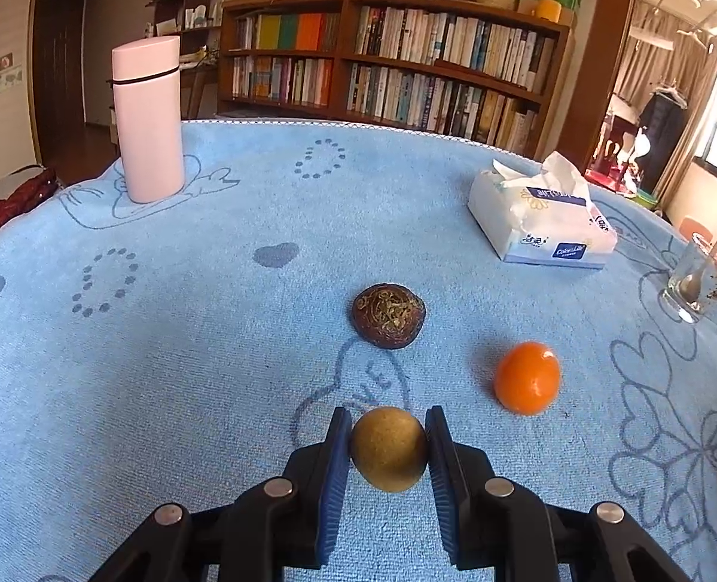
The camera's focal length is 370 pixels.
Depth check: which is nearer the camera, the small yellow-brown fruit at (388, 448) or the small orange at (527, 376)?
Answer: The small yellow-brown fruit
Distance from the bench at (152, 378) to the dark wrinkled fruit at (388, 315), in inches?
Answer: 5.2 inches
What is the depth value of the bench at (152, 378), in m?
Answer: 0.169 metres
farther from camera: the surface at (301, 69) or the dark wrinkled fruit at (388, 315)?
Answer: The surface at (301, 69)
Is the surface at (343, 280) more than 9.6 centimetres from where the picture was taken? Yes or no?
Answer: Yes
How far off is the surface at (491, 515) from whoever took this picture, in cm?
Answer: 6.3 centimetres
